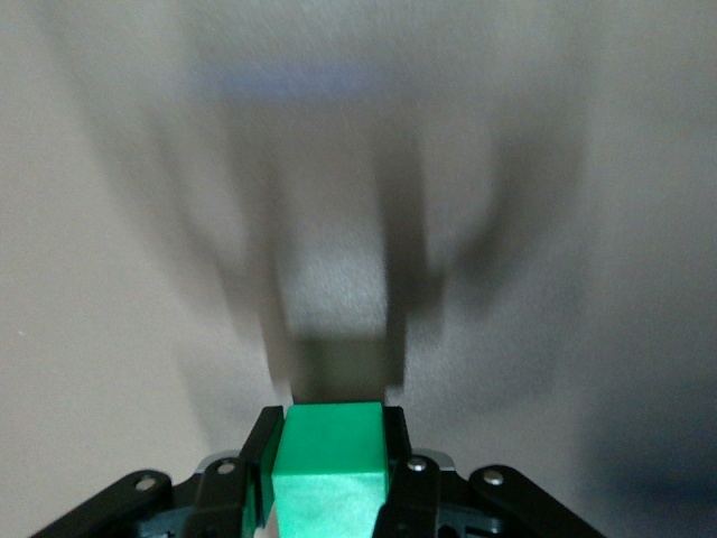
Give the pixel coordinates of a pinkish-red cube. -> No pinkish-red cube in view, so I can't say.
